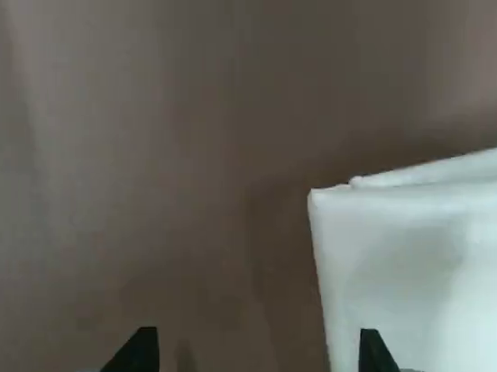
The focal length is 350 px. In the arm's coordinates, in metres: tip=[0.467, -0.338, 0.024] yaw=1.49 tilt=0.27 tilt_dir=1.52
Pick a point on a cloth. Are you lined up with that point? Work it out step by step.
Cloth: at (441, 254)
Going straight down, the gripper lands at: (252, 317)
Offset right in the image ≈ 0.084 m
Offset up in the image ≈ 0.034 m
Image right, in the arm's axes = (cos(yaw), sin(yaw)) = (cos(1.49), sin(1.49)) = (0.081, 0.997)
Image up, in the arm's axes = (-sin(yaw), cos(yaw)) = (-0.997, 0.081)
Move = offset right · image right + offset up · image up = 0.084 · (0.081, 0.997) + 0.034 · (-0.997, 0.081) = (-0.027, 0.087) m
New position = tip + move = (0.467, -0.338) + (-0.027, 0.087) = (0.440, -0.251) m
Distance to move = √((-0.027)² + 0.087²) = 0.091 m
Lined up (within 0.02 m)? 0.091 ≥ 0.02, so no
